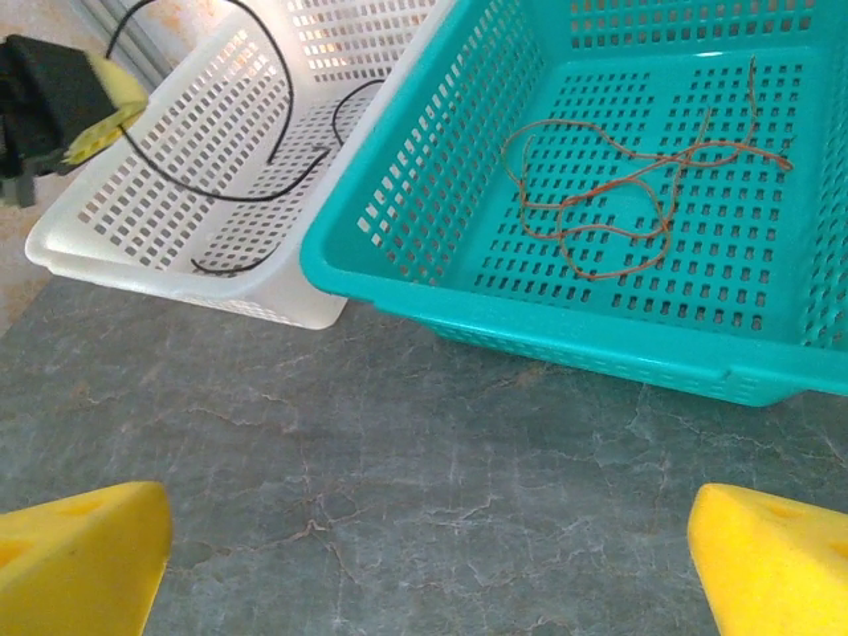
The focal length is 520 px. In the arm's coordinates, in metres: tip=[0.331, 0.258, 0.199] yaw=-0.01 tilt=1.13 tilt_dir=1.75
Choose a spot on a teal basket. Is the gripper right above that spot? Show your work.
Teal basket: at (740, 317)
Spot straight below the gripper: (575, 619)
Gap right in the picture ≈ 0.110 m
Gap up in the picture ≈ 0.137 m
Picture right, in the arm's axes = (cos(yaw), sin(yaw)) = (cos(-0.01), sin(-0.01)) = (1.000, -0.010)
Picture up, in the arm's axes = (-sin(yaw), cos(yaw)) = (0.010, 1.000)
Move = gap right * picture right + gap up * picture up = 0.110 * (1.000, -0.010) + 0.137 * (0.010, 1.000) = (0.111, 0.136) m
Goal = tip + move = (0.331, 0.258) + (0.111, 0.136) = (0.442, 0.394) m
Distance to move = sqrt(0.111^2 + 0.136^2) = 0.176 m
Lined up (within 0.02 m)? 0.176 >= 0.02, so no
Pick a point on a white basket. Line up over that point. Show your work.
White basket: at (125, 231)
Spot straight below the gripper: (575, 619)
Gap right in the picture ≈ -0.314 m
Gap up in the picture ≈ 0.286 m
Picture right, in the arm's axes = (cos(yaw), sin(yaw)) = (cos(-0.01), sin(-0.01)) = (1.000, -0.010)
Picture up, in the arm's axes = (-sin(yaw), cos(yaw)) = (0.010, 1.000)
Move = gap right * picture right + gap up * picture up = -0.314 * (1.000, -0.010) + 0.286 * (0.010, 1.000) = (-0.311, 0.289) m
Goal = tip + move = (0.331, 0.258) + (-0.311, 0.289) = (0.020, 0.547) m
Distance to move = sqrt((-0.311)^2 + 0.289^2) = 0.425 m
Lined up before the move (within 0.02 m)? 0.425 >= 0.02, so no
